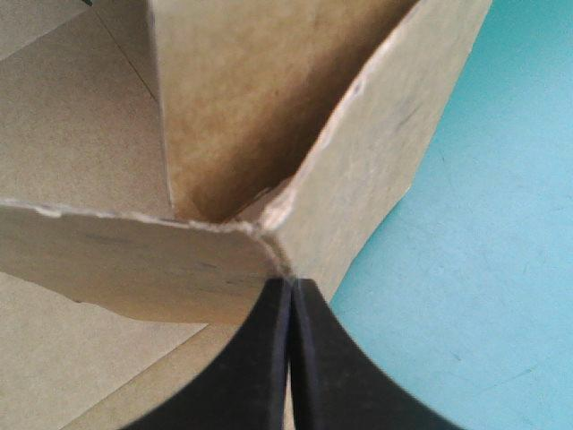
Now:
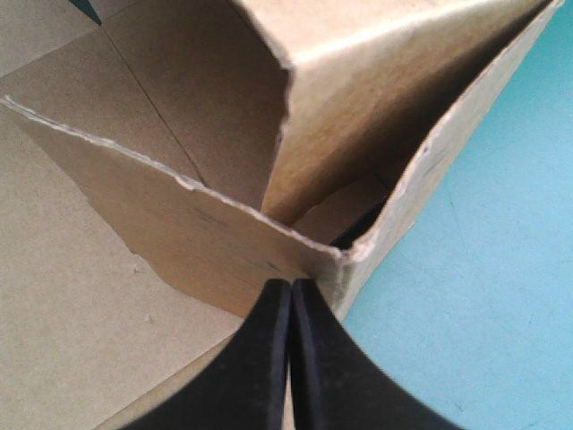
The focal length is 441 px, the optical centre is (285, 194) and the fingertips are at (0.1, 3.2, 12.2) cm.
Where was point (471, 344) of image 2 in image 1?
[466, 295]
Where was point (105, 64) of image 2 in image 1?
[96, 46]
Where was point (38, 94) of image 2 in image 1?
[33, 79]
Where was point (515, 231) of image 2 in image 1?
[507, 181]
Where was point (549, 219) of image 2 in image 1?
[541, 166]
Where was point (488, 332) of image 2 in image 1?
[483, 283]
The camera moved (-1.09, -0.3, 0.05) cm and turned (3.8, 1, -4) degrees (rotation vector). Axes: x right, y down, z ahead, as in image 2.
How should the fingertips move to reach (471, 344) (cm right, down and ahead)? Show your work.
Match in image 1: (466, 295)
Lens distortion: small
Without the rotation = (466, 295) rotated by (-3.8, -1, 4) degrees = (452, 338)
Parallax in x = 452 − 471 = -19 px
Pixels from centre = 452 − 285 = 167 px
Depth = (focal length × move right − pixels from centre × move ahead) / parallax = (441 × (-1.09) − 167 × 0.05) / (-19) = (-480.69 − 8.35) / (-19) = -489.04 / (-19) = 25.7 cm
Right of the camera = (x − centre x) × depth / focal length = (471 − 285) × 25.7 / 441 = 10.8 cm
Down from the camera = (y − centre y) × depth / focal length = (344 − 194) × 25.7 / 441 = 8.7 cm
Offset = (right, down, depth) − fingertips = (10.8, 8.7, 25.7) − (0.1, 3.2, 12.2) = (10.7, 5.5, 13.5) cm
Is that point where the fingertips would close? no
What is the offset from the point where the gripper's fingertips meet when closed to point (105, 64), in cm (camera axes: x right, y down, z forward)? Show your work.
Match in image 1: (96, 46)
Lens distortion: small
Without the rotation = (96, 46) rotated by (-3.8, -1, 4) degrees = (101, 64)
Parallax in x = 101 − 105 = -4 px, too small to triangulate
Depth ≈ 31.3 cm
Right of the camera = (x − centre x) × depth / focal length = (105 − 285) × 31.3 / 441 = -12.8 cm
Down from the camera = (y − centre y) × depth / focal length = (64 − 194) × 31.3 / 441 = -9.2 cm
Offset = (right, down, depth) − fingertips = (-12.8, -9.2, 31.3) − (0.1, 3.2, 12.2) = (-12.9, -12.4, 19.1) cm
Is that point where the fingertips would close? no
